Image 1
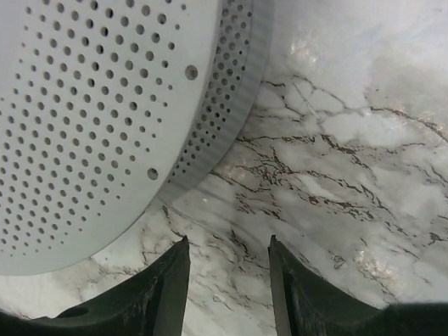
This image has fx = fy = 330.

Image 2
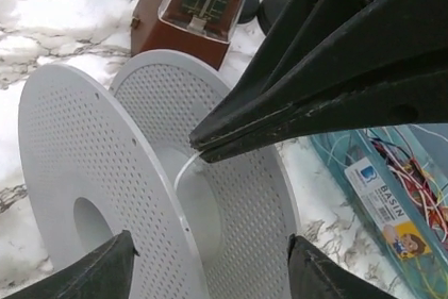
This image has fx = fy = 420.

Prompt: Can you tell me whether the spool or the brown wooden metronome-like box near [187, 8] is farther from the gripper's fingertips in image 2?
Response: the brown wooden metronome-like box

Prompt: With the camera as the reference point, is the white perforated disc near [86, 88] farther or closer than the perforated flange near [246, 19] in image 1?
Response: closer

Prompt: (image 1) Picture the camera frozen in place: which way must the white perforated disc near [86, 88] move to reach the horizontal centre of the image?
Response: right

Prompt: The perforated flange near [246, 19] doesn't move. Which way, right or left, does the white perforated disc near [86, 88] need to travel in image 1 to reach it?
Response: right

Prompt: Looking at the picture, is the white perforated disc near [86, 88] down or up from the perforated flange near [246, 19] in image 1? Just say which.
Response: down

